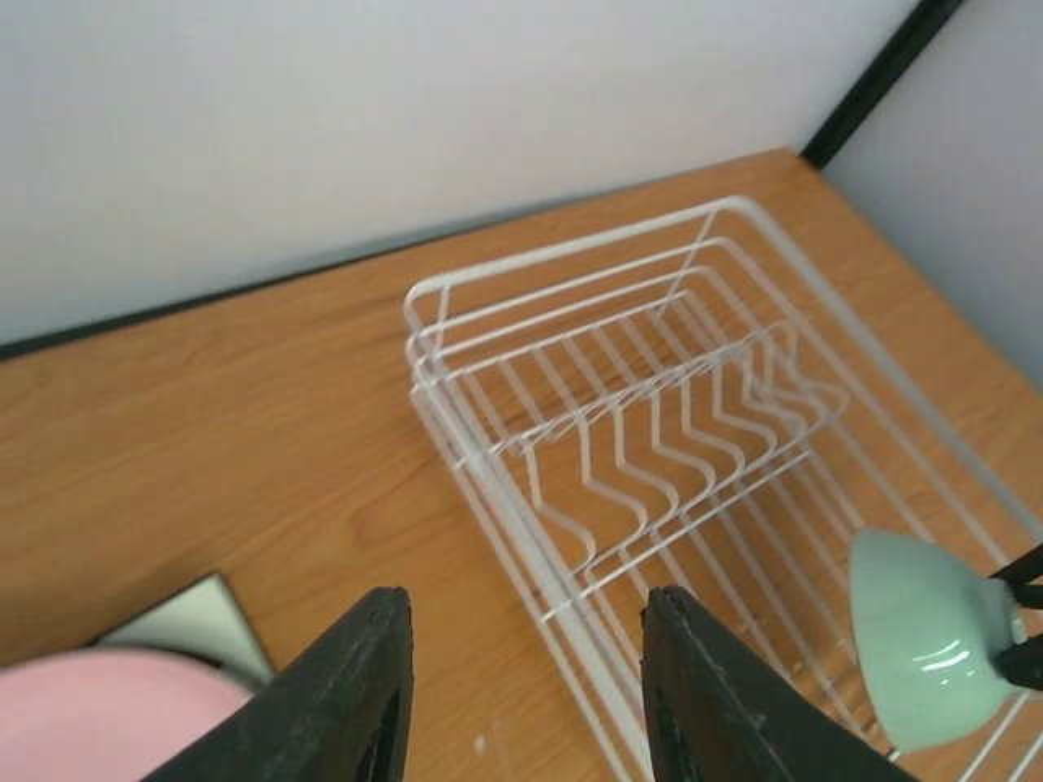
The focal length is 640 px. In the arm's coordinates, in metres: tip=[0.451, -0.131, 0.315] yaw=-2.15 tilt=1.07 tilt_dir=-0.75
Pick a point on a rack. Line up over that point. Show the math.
Rack: pixel (654, 399)
Where the gripper would land: (363, 773)
Error right in the image ≈ 0.195 m
Error up in the image ≈ 0.265 m
Image right, in the arm's axes = (cos(yaw), sin(yaw)) = (cos(-2.15), sin(-2.15)) = (-0.547, -0.837)
Image up, in the arm's axes = (-sin(yaw), cos(yaw)) = (0.837, -0.547)
Move = error right × image right + error up × image up = 0.195 × (-0.547, -0.837) + 0.265 × (0.837, -0.547) = (0.115, -0.308) m
New position = tip + move = (0.451, -0.131) + (0.115, -0.308) = (0.566, -0.439) m
Length of the move = √(0.115² + (-0.308)²) = 0.329 m
Lined up already (within 0.02 m)? 0.329 ≥ 0.02, so no
